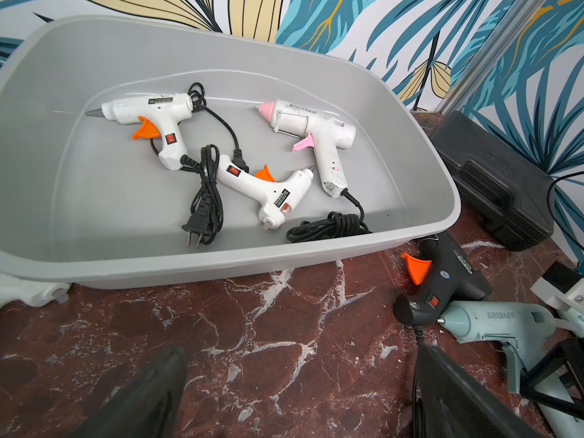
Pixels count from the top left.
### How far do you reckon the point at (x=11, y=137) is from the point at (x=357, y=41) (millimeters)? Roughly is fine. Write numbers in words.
four hundred eighty-five millimetres

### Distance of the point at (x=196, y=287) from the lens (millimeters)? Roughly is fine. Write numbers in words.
two hundred fifty-five millimetres

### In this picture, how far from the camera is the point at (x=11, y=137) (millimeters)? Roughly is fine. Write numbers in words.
two hundred twelve millimetres

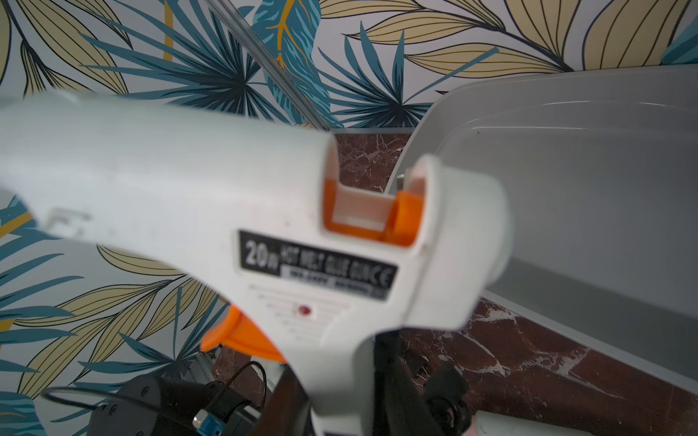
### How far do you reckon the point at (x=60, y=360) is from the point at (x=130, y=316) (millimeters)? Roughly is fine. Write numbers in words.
one hundred seventeen millimetres

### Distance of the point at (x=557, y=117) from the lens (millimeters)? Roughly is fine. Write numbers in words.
four hundred one millimetres

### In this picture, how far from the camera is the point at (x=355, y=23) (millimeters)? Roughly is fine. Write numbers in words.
four hundred sixty millimetres

